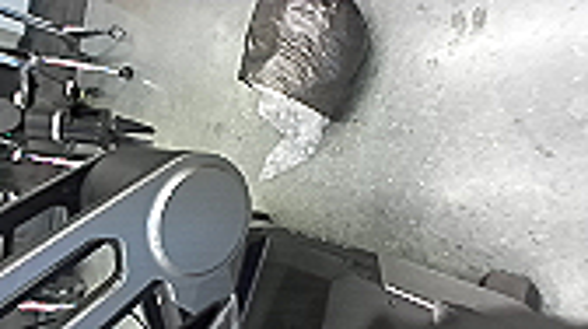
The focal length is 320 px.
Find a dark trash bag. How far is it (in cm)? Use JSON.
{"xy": [306, 54], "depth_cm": 67.1}
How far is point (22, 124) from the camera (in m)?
0.552
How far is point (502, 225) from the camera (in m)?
0.560
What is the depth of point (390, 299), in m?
0.404
